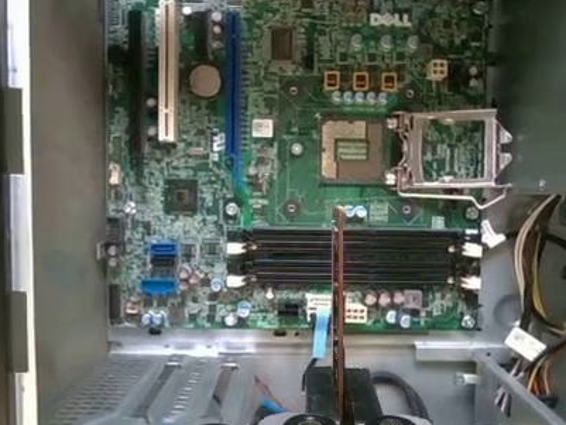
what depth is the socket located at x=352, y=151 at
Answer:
~36.0 cm.
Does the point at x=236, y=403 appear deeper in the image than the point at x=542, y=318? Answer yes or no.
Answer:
No.
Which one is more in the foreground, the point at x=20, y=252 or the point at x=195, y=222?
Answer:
The point at x=20, y=252.
